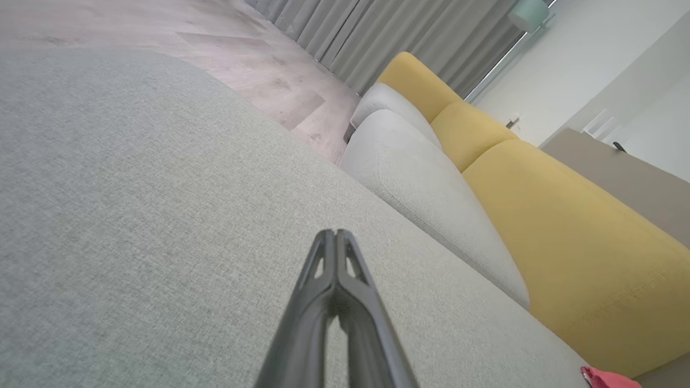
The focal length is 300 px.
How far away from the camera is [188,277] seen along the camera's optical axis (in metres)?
0.170

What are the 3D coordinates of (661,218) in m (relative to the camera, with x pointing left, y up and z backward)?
(-1.061, -0.081, -0.996)

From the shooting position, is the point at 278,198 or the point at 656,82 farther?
the point at 656,82

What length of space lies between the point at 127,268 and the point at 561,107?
2.301 meters

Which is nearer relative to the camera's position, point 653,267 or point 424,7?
point 653,267

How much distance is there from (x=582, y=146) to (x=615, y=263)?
1.064m

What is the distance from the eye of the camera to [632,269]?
68.3 centimetres

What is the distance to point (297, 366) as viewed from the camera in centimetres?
5.8

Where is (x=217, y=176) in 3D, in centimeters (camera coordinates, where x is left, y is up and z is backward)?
(10.8, 1.5, -25.1)

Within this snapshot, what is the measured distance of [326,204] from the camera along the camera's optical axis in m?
0.327

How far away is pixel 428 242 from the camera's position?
459mm

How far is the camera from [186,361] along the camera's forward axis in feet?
0.455

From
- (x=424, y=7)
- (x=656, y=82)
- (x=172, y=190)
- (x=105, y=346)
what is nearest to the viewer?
(x=105, y=346)

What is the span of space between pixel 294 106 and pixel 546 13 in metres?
2.563

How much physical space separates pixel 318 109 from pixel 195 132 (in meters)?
1.833

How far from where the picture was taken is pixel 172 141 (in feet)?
0.819

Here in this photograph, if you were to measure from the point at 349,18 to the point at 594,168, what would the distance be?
284.2 cm

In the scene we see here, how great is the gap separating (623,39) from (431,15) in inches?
74.70

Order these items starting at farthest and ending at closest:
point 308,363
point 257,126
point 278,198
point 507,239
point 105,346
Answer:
1. point 507,239
2. point 257,126
3. point 278,198
4. point 105,346
5. point 308,363

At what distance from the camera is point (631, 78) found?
1611 millimetres

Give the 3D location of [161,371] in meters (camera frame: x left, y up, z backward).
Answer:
(0.086, -0.083, -0.129)

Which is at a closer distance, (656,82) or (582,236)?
(582,236)

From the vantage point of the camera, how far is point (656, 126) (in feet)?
4.956
